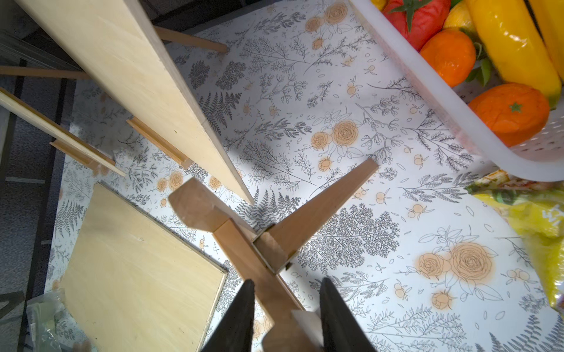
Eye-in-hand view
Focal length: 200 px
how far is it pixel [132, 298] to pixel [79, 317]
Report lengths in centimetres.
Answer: Just about 19.0 cm.
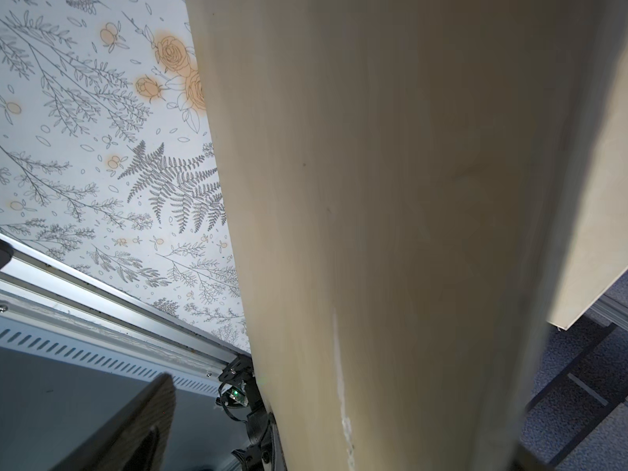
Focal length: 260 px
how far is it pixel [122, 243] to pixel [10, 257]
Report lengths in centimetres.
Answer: Just about 9.9 cm.
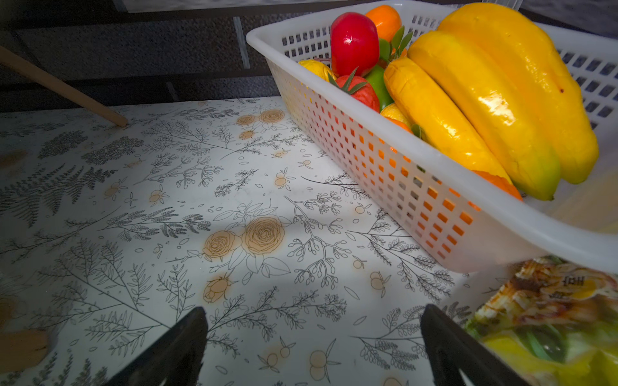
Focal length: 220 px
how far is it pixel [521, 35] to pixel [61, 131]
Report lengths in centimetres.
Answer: Just about 58.1 cm.
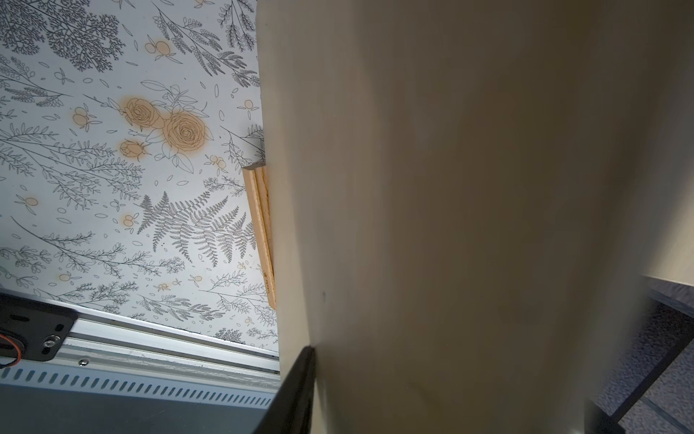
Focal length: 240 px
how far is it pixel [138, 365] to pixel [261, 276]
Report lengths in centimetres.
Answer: Just about 21.3 cm.
